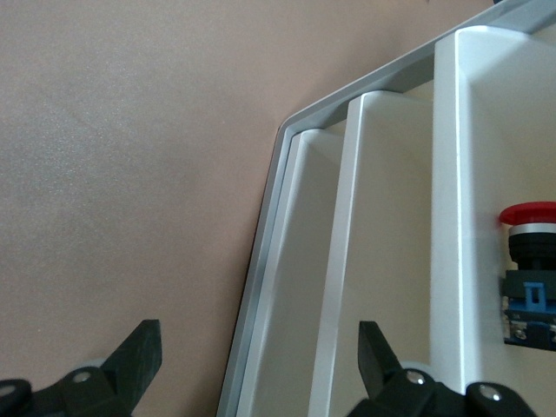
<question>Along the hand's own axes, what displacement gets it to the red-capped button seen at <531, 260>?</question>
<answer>5.6 inches right, 1.4 inches up, 0.6 inches forward</answer>
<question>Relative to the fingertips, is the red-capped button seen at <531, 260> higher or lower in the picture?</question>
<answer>higher</answer>
